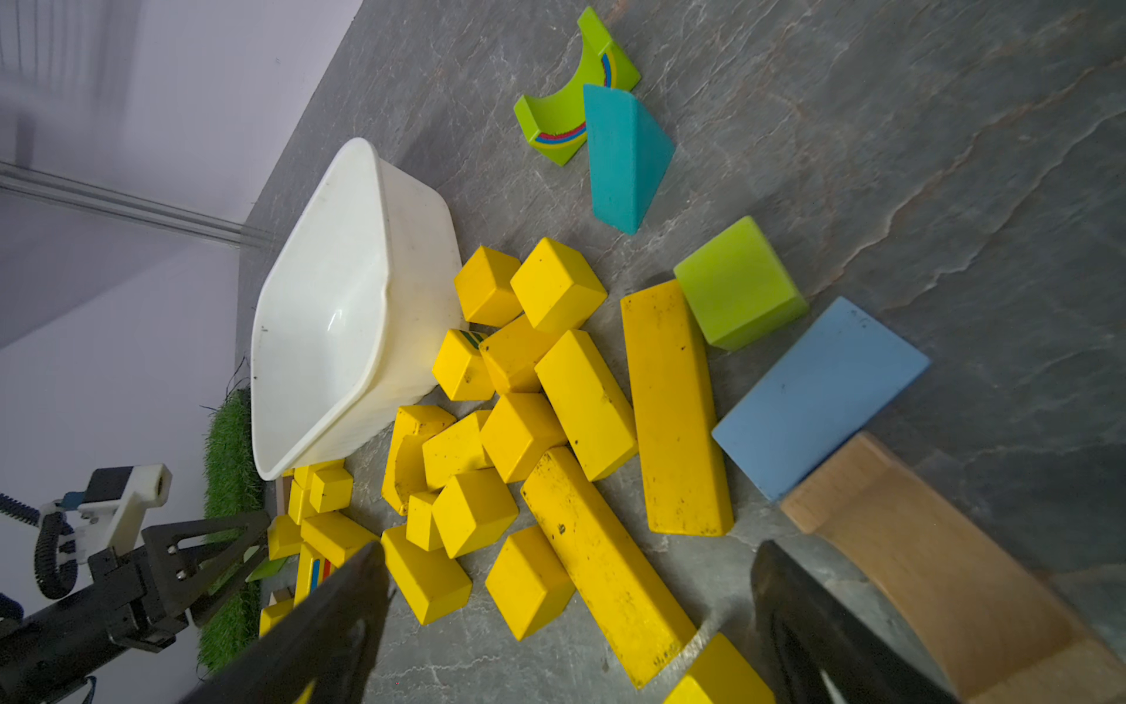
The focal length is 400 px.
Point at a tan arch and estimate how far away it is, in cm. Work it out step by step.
Position in the image: (939, 567)
Edges: (918, 635), (1006, 551)
Span in pixels = sqrt((1006 - 918)^2 + (635 - 551)^2) = 122 px
True span: about 3.0 cm
Distance from the camera = focal length * true span / span in pixels = 400 * 3.0 / 122 = 9.8 cm
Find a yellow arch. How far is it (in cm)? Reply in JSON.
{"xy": [404, 456], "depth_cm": 25.8}
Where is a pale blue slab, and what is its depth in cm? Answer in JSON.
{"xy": [816, 396], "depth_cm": 12.5}
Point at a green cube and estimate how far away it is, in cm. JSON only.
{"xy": [736, 284], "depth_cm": 13.0}
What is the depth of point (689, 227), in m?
0.174
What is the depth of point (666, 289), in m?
0.161
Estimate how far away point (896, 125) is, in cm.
13.1
